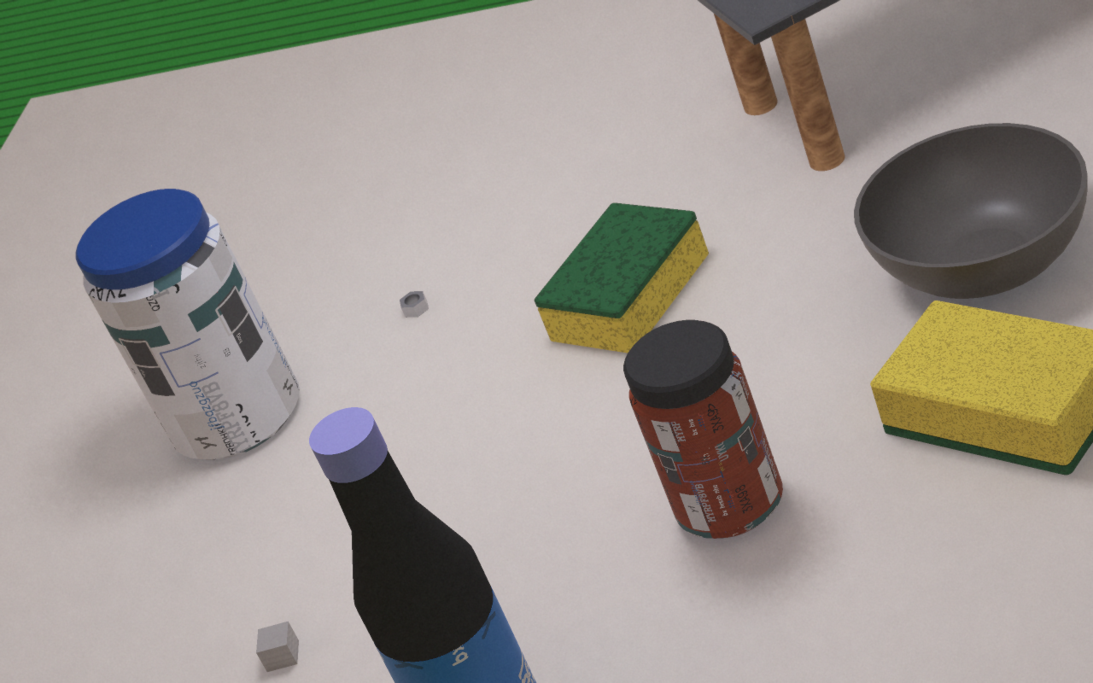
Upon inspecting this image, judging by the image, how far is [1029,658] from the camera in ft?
3.482

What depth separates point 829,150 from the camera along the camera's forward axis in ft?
4.629

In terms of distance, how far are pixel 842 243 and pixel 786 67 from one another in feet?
0.377

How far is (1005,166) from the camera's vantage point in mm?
1319

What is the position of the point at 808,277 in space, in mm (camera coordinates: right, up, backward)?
(156, 38, -1341)

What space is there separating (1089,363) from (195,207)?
1.709 ft

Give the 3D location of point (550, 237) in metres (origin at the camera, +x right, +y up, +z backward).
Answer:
(0.002, 0.067, -1.460)

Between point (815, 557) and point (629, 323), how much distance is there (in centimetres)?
22.7

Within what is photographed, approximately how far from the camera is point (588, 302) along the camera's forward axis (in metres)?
1.332

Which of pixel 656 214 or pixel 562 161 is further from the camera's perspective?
pixel 562 161

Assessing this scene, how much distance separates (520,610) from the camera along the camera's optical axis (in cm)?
119.8

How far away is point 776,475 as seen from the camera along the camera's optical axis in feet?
3.895

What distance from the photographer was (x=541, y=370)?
4.439 feet

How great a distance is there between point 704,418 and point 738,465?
39 mm

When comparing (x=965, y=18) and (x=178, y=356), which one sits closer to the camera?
(x=178, y=356)

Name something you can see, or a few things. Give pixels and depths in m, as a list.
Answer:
- bottle [412,569]: 0.999 m
- nut [413,304]: 1.435 m

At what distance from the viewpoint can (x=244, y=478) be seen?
1364mm

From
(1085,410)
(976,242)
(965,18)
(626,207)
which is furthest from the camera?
(965,18)
